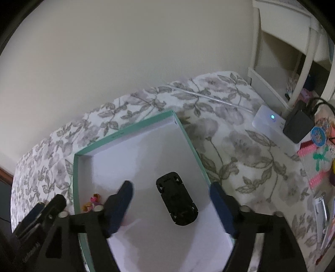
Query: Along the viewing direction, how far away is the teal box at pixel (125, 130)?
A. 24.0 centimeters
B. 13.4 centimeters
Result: A
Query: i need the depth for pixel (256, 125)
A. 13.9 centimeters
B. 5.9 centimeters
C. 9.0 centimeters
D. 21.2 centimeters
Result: D
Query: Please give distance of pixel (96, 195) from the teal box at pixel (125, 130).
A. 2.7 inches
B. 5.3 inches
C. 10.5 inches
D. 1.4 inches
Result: B
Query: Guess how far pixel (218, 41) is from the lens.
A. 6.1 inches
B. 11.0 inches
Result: B
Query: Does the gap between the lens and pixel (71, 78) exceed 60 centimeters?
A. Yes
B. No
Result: B
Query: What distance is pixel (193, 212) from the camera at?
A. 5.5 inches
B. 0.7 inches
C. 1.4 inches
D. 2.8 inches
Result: A
